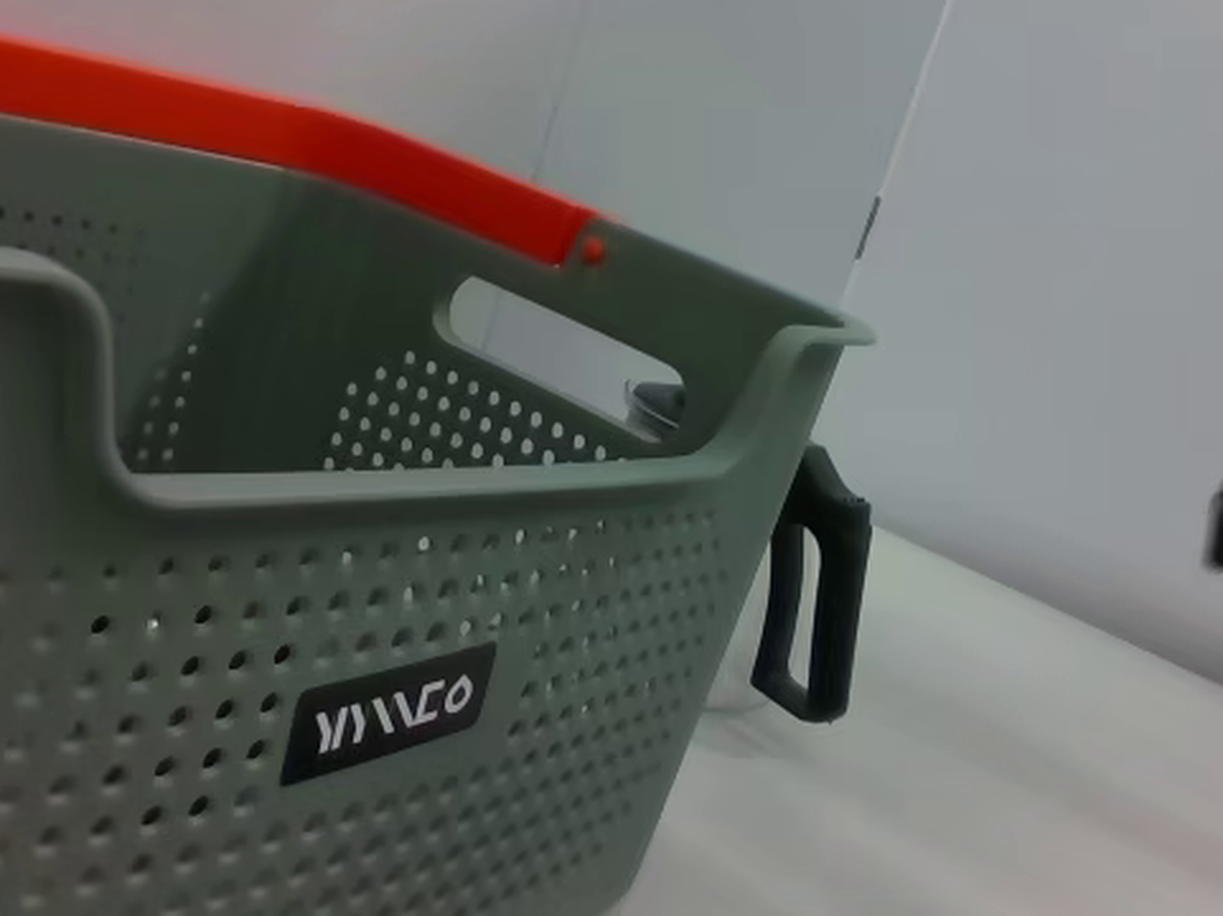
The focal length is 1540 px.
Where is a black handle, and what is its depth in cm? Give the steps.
Position in the image: (819, 507)
Edges: (796, 715), (831, 463)
Size in the image = √((831 - 796)² + (715 - 463)²) = 254 px
Real size ≈ 10.3 cm
Depth = focal length × real size / size in the image = 1540 × 10.3 / 254 = 62.4 cm
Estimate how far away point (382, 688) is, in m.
0.322
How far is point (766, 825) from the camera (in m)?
0.568
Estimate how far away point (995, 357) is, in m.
1.013
